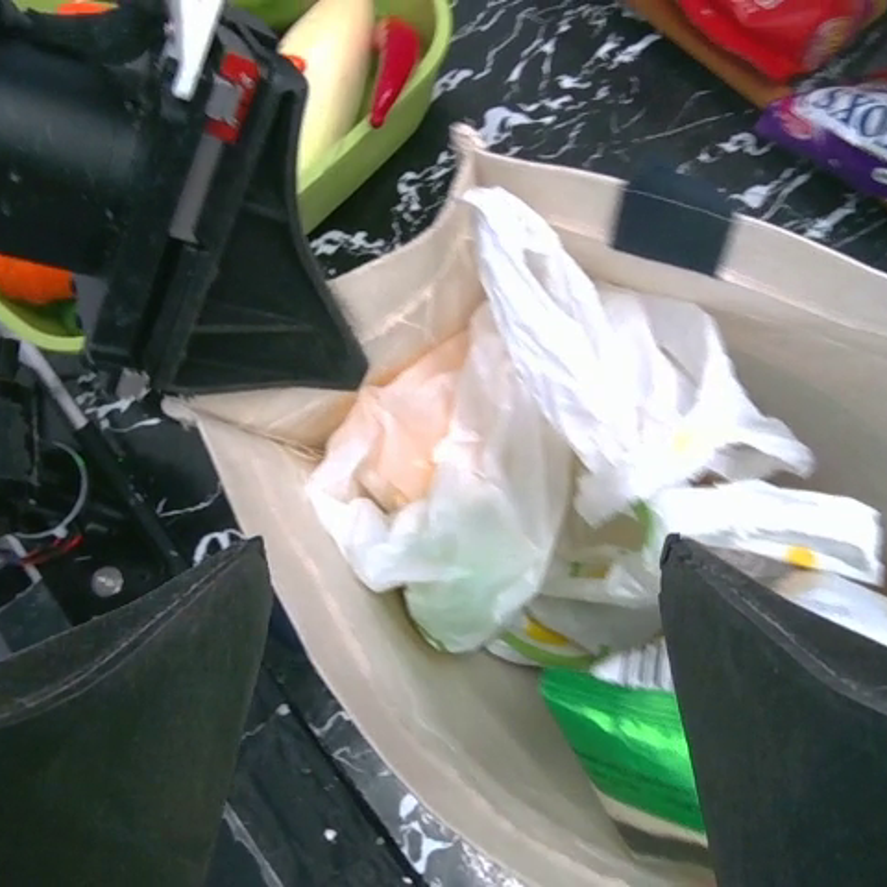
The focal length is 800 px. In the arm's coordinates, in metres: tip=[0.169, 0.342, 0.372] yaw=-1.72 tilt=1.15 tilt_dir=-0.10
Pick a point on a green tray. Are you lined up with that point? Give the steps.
Green tray: at (326, 183)
Where the gripper would land if lowered straight down: (509, 621)
Offset right in the image ≈ -0.118 m
Offset up in the image ≈ 0.286 m
Image right, in the arm's axes = (cos(yaw), sin(yaw)) = (cos(-1.72), sin(-1.72)) = (-0.149, -0.989)
Image up, in the arm's axes = (-sin(yaw), cos(yaw)) = (0.989, -0.149)
Move = offset right × image right + offset up × image up = -0.118 × (-0.149, -0.989) + 0.286 × (0.989, -0.149) = (0.300, 0.074) m
Target = tip + move = (0.169, 0.342) + (0.300, 0.074) = (0.469, 0.416) m
Length of the move = √(0.300² + 0.074²) = 0.309 m
Lined up (within 0.02 m)? 0.309 ≥ 0.02, so no
